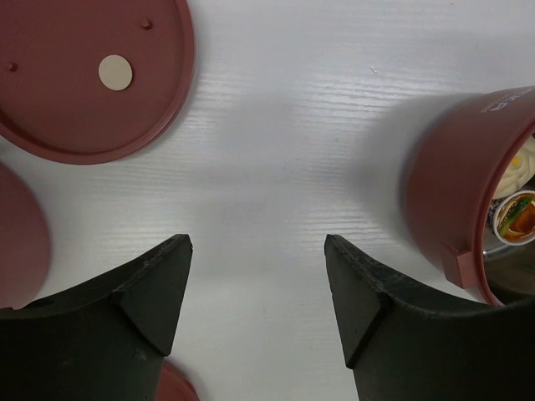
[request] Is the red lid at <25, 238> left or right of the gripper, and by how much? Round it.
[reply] 15 centimeters to the left
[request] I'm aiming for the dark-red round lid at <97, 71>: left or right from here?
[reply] left
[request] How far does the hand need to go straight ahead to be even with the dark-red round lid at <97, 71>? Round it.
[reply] about 11 centimeters
